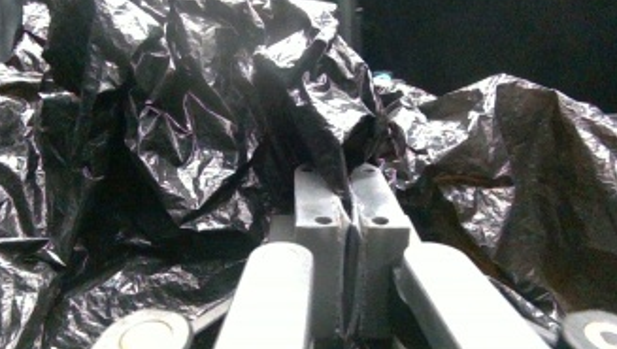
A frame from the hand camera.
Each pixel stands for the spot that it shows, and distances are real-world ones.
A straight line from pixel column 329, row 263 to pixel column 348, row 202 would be 1.6 centimeters long.
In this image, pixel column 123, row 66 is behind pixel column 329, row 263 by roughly 4.0 centimeters.
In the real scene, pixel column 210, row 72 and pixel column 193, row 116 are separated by 1.4 centimeters, point to point.
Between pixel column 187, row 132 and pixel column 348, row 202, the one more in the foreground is pixel column 348, row 202.
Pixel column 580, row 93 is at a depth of 109.1 centimeters.
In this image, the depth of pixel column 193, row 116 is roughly 12.5 centimeters.
